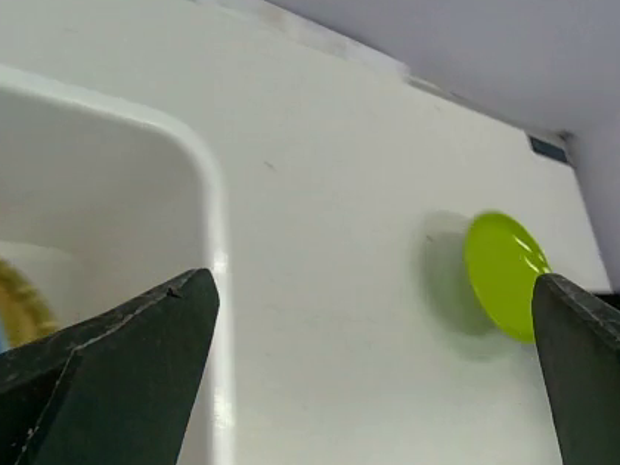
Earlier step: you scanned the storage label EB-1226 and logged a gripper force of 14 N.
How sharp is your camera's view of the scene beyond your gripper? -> The scene is rather soft and blurry.
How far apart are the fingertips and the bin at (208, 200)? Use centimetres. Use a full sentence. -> The distance separating the bin at (208, 200) from the fingertips is 17.4 cm.
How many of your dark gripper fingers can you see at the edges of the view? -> Two
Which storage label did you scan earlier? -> EB-1226
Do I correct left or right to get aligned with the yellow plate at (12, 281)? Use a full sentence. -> Horizontally, the yellow plate at (12, 281) is offset from the gripper to the left.
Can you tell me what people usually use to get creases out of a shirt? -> An iron
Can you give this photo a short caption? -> A bright green plate beside a gripper finger, with a white bin on the left of a pale surface.
